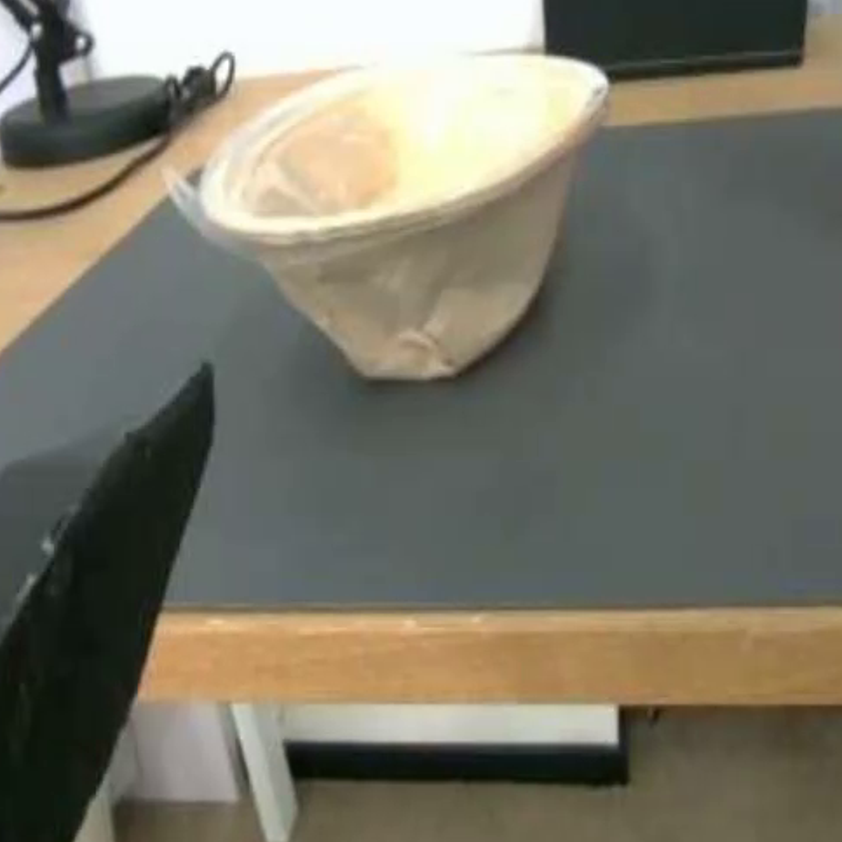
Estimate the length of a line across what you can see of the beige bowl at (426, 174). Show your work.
True size ≈ 13.1 cm
Endpoints: (324, 82), (541, 278)
Size in pixels = √((541 - 324)² + (278 - 82)²) = 292 px
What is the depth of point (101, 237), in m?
0.52
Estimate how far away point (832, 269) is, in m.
0.36
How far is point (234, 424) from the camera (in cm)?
32.9
